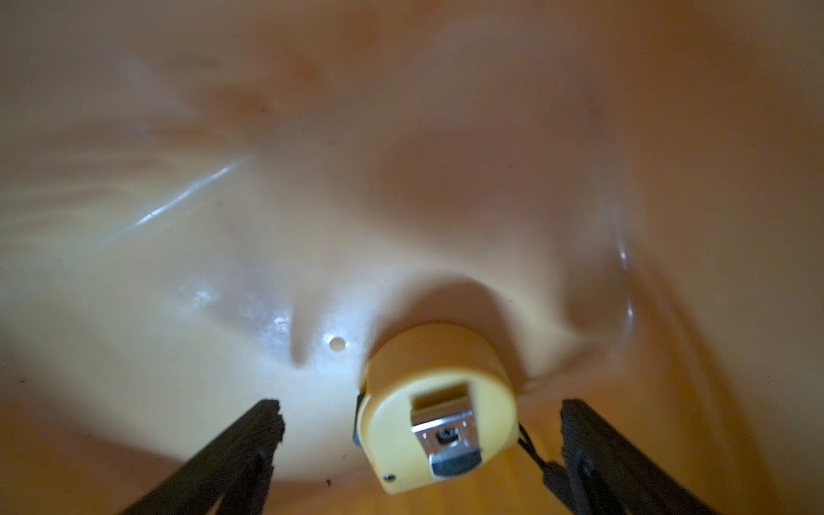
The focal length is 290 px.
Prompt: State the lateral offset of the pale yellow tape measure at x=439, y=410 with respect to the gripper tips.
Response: 0.009 m right, more or less.

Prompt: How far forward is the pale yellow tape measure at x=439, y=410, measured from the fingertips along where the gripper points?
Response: Approximately 0.005 m.

